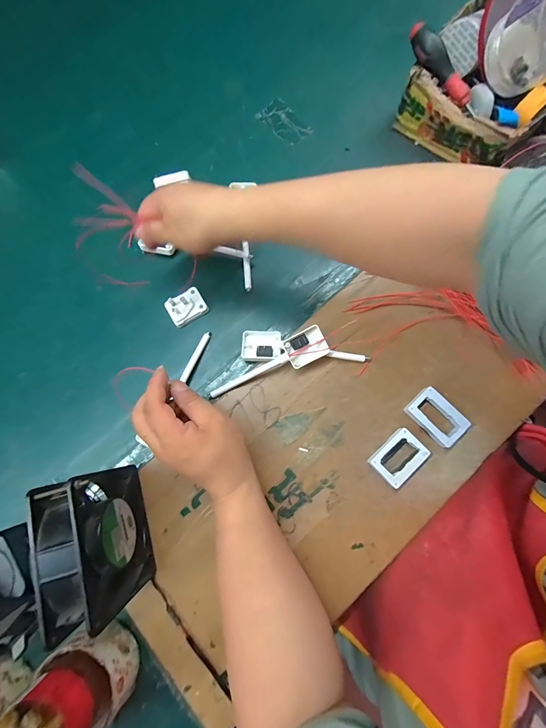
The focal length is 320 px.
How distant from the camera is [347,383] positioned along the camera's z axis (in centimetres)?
38.4

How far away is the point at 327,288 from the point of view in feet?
1.376

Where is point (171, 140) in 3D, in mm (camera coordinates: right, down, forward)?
(-152, -334, 475)

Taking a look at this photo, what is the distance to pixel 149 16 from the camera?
58.4cm

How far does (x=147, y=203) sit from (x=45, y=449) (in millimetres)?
326

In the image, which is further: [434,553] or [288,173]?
[288,173]

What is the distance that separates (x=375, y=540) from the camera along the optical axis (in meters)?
0.350

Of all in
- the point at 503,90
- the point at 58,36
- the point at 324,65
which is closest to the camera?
the point at 503,90

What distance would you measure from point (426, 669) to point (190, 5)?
0.970m

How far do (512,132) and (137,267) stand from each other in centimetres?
48.4

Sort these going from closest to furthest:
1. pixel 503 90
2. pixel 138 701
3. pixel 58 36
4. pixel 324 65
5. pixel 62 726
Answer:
pixel 62 726 < pixel 138 701 < pixel 503 90 < pixel 324 65 < pixel 58 36

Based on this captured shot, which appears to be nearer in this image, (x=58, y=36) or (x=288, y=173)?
(x=288, y=173)

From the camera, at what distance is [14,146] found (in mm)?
572

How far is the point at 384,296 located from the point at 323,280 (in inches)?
3.23

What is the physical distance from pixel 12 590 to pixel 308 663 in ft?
0.972

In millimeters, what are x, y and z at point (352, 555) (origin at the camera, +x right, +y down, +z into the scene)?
(87, 209, 346)

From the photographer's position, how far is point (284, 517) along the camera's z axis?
0.359 meters

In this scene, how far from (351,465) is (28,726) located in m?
0.335

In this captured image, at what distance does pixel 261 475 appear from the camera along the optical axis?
1.221ft

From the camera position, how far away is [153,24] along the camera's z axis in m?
0.589

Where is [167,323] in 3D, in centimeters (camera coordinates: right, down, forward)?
(-13.8, -5.2, 41.6)

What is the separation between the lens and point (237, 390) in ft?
1.289

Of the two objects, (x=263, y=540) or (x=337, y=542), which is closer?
(x=263, y=540)
